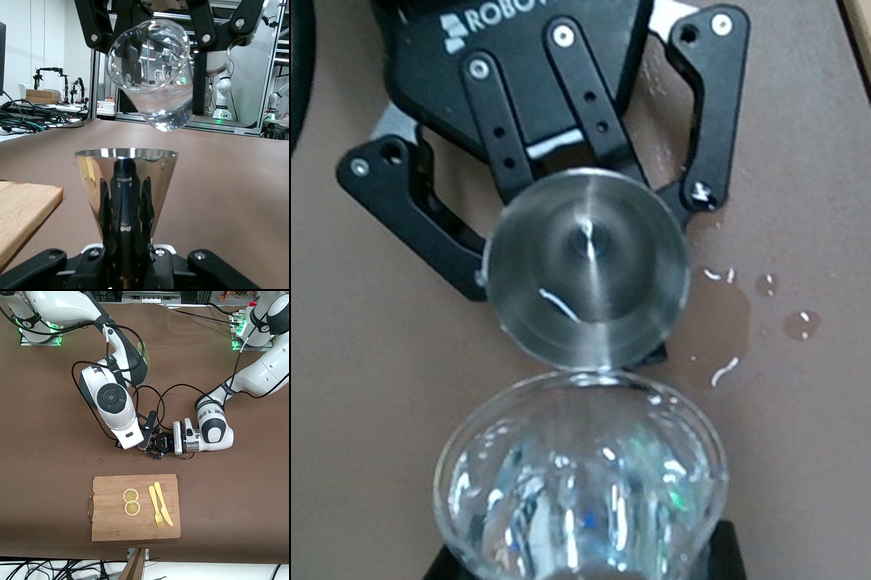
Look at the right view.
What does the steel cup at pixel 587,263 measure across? approx. 4.7 cm
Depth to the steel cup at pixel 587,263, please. approx. 16.1 cm
